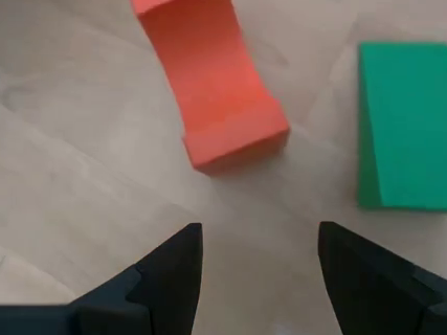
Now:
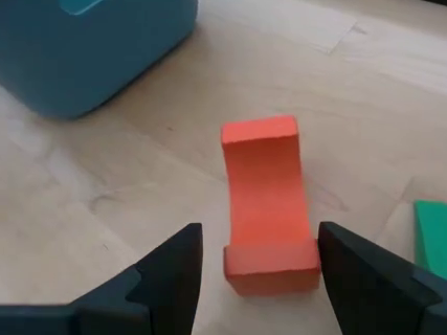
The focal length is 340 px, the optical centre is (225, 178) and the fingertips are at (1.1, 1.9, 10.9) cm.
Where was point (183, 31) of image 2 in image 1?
out of view
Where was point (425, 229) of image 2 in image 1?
[369, 78]
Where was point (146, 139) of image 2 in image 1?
[43, 7]
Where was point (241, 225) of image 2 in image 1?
[189, 103]
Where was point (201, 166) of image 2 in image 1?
[120, 34]
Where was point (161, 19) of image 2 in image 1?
out of view
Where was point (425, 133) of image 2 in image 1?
out of view
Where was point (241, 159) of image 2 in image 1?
[164, 27]
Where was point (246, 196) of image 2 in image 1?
[183, 69]
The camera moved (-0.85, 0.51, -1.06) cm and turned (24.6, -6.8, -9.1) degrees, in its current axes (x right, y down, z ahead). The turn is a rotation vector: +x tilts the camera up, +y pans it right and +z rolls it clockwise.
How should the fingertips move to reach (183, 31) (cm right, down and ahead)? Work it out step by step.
Same point in image 1: out of view, so can't triangulate
Depth ≈ 19.7 cm
Right of the camera = (x - centre x) × depth / focal length = (183 - 225) × 19.7 / 340 = -2.4 cm
Down from the camera = (y - centre y) × depth / focal length = (31 - 178) × 19.7 / 340 = -8.5 cm
Offset = (right, down, depth) - fingertips = (-2.4, -8.5, 19.7) - (1.1, 1.9, 10.9) = (-3.5, -10.4, 8.8) cm
Is that point where the fingertips would close? no
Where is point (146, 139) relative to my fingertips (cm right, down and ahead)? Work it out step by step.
Same point in image 1: (43, 7)
Lens distortion: small
With the camera's turn undone = (43, 7) rotated by (-24.6, 6.8, 9.1) degrees = (123, 150)
Shift in x = 123 - 146 = -23 px
Pixels from centre = 123 - 225 = -102 px
Depth = (focal length × move right - pixels from centre × move ahead) / shift = (340 × (-0.85) - (-102) × (-1.06)) / (-23) = (-289 - 108.12) / (-23) = -397.12 / (-23) = 17.3 cm
Right of the camera = (x - centre x) × depth / focal length = (146 - 225) × 17.3 / 340 = -4.0 cm
Down from the camera = (y - centre y) × depth / focal length = (139 - 178) × 17.3 / 340 = -2.0 cm
Offset = (right, down, depth) - fingertips = (-4.0, -2.0, 17.3) - (1.1, 1.9, 10.9) = (-5.1, -3.9, 6.4) cm
Is that point where the fingertips would close? no
